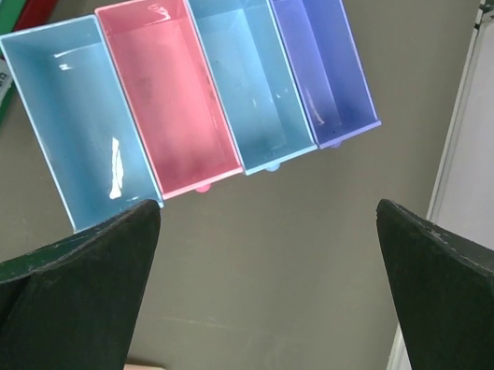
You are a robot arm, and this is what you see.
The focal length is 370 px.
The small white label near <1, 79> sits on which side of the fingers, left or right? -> left
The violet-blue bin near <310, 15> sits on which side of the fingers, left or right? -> right
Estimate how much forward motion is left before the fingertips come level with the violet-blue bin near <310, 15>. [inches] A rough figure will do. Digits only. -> 12
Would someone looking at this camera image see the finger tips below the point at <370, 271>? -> no
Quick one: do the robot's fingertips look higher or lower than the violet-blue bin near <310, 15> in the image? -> lower
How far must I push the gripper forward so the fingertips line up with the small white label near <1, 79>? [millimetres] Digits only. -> 185
